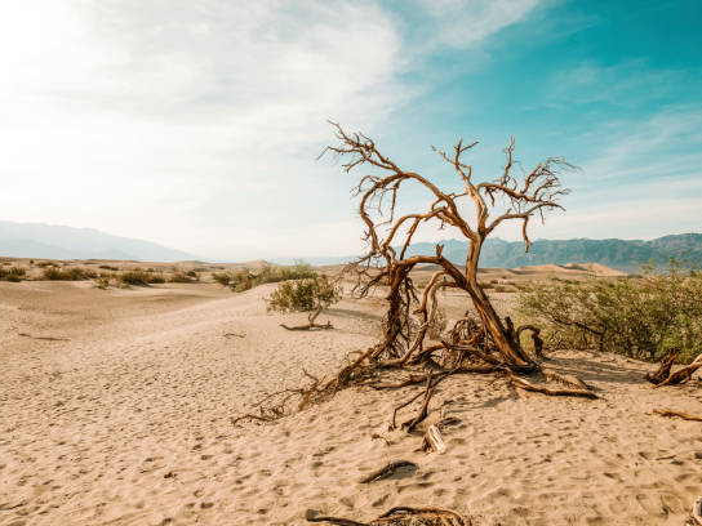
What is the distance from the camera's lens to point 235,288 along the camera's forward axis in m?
26.9

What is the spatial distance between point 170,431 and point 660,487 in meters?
5.68

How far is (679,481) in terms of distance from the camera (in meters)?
3.29

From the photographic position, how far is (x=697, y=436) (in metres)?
4.07

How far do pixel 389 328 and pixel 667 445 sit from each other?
3953 millimetres

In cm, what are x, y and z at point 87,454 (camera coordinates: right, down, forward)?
(-331, 241, 497)

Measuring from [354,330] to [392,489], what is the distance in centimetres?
1027

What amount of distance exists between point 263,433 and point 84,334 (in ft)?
35.8

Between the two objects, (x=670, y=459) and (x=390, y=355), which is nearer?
(x=670, y=459)

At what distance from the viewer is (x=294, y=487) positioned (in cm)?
379

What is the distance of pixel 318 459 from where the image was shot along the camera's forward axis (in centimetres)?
441

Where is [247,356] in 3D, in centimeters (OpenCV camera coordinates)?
(-270, 244, 1038)

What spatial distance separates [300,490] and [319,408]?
249 cm

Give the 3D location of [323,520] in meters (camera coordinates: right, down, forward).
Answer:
(-0.20, 1.86, 2.90)

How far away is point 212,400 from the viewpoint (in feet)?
23.7

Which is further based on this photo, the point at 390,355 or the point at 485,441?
the point at 390,355

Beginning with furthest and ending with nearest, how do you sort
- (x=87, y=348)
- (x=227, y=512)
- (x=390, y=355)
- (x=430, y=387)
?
(x=87, y=348)
(x=390, y=355)
(x=430, y=387)
(x=227, y=512)

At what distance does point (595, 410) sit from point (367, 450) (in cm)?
286

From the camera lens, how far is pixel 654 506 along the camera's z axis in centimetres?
300

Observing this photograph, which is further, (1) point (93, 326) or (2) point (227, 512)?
(1) point (93, 326)

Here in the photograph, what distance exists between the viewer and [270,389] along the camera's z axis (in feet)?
25.8

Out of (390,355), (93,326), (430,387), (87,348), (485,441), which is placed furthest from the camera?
(93,326)

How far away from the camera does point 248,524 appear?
3237 mm
